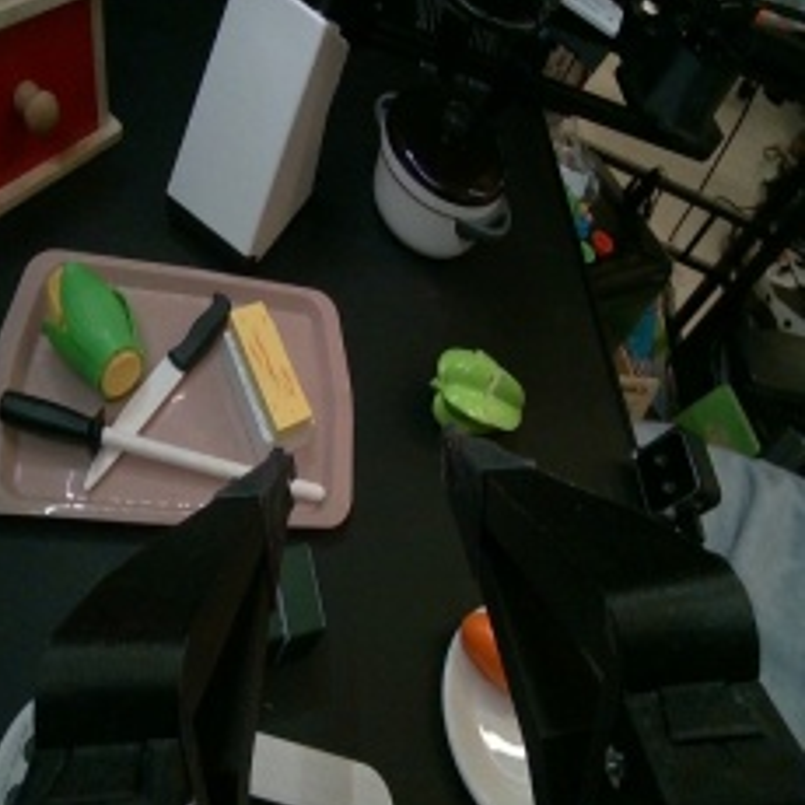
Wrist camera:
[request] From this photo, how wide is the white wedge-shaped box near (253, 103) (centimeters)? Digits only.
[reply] 9.9
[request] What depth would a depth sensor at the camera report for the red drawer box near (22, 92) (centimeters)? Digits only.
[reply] 37.5
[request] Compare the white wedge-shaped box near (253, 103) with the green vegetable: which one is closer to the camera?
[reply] green vegetable
